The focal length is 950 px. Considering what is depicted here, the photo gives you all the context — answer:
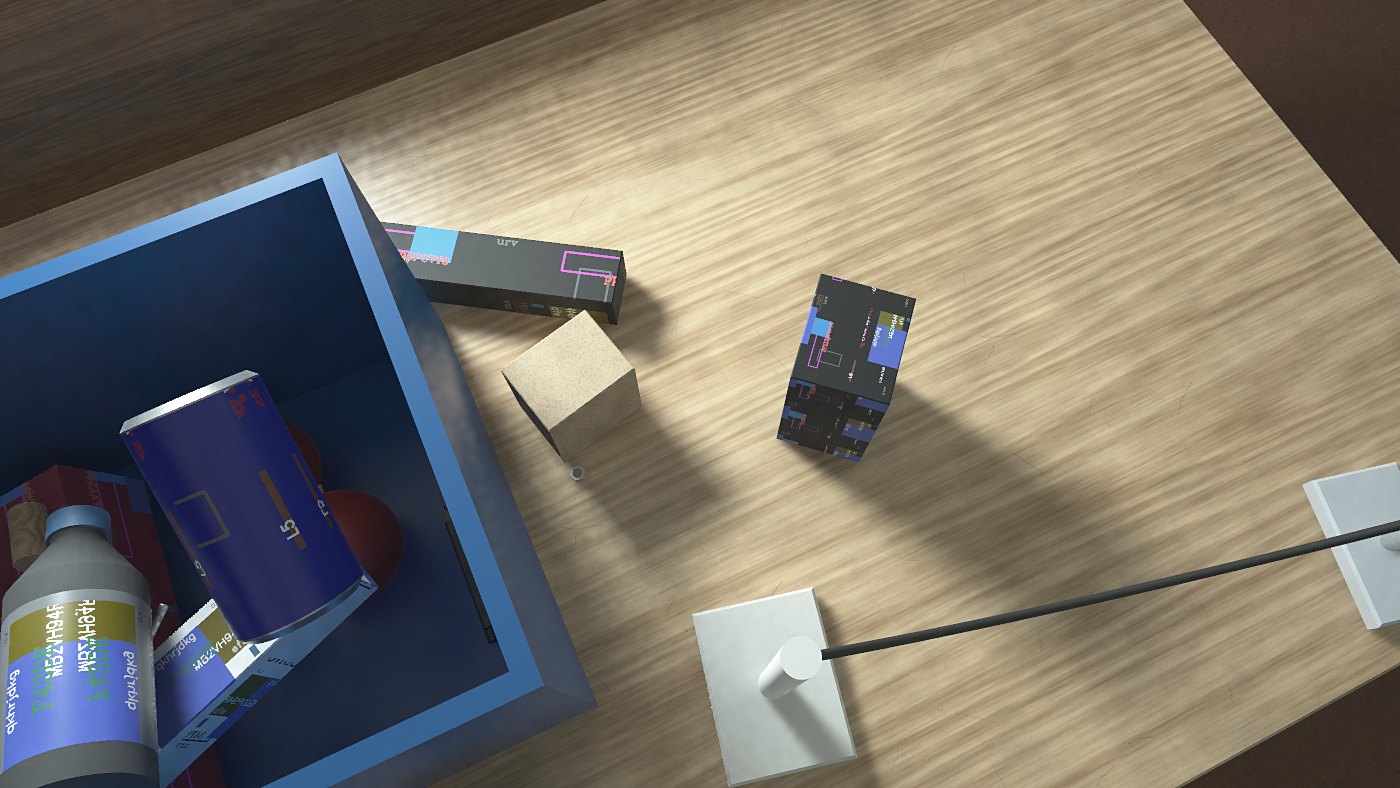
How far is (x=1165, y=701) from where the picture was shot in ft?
2.028

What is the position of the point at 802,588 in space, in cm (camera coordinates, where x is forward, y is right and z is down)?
(64.5, 6.9, 13.2)

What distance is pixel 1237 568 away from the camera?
50.1cm

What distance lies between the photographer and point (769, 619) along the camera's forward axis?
62.3 centimetres

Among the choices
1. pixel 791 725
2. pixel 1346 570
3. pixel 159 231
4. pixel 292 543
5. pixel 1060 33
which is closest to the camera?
pixel 292 543

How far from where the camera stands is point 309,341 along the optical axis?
0.635m

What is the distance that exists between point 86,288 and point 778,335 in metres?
0.434

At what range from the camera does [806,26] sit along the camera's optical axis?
0.808 meters

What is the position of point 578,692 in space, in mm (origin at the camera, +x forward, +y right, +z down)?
(536, -68, 168)

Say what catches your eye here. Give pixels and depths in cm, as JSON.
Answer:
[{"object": "box", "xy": [512, 272], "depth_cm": 68.6}, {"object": "cylinder", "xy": [27, 533], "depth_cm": 55.6}]

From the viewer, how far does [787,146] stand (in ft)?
2.516

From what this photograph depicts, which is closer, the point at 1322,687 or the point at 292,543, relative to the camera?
the point at 292,543

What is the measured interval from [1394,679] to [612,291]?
45.90 inches

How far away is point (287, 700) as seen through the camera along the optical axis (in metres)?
0.619

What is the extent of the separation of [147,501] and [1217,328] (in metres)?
0.772

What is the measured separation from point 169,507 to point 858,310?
385 mm

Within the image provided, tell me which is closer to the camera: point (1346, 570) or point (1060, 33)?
point (1346, 570)

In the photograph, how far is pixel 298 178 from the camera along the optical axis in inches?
19.78
